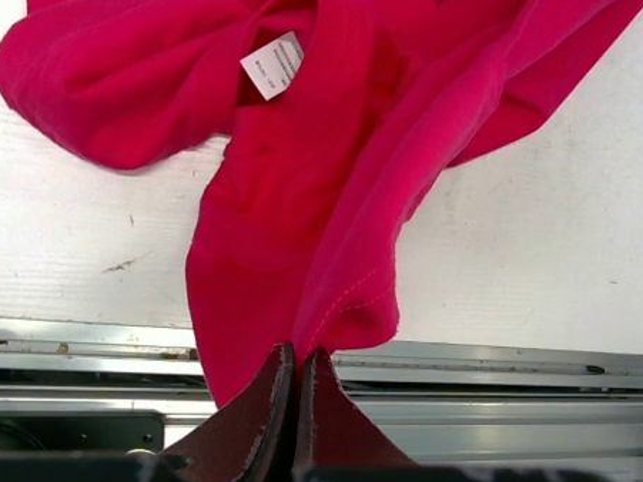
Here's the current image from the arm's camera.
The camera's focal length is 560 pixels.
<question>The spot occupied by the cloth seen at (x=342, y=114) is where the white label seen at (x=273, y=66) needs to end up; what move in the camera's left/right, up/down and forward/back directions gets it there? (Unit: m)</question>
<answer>0.039 m to the right / 0.024 m down / 0.009 m forward</answer>
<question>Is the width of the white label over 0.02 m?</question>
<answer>Yes</answer>
